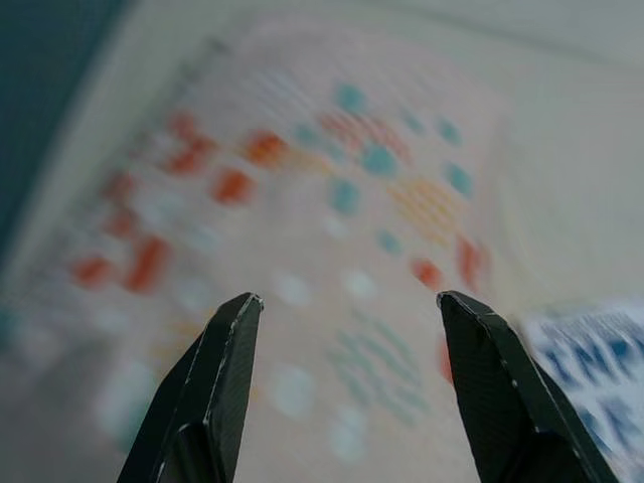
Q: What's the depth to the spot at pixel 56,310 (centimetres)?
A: 23.0 centimetres
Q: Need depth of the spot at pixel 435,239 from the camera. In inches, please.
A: 11.7 inches
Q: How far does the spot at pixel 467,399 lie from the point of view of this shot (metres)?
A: 0.094 metres
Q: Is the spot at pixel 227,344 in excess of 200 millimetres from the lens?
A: nope
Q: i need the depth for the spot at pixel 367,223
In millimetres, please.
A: 287 millimetres
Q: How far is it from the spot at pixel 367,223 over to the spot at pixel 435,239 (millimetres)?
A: 53 millimetres
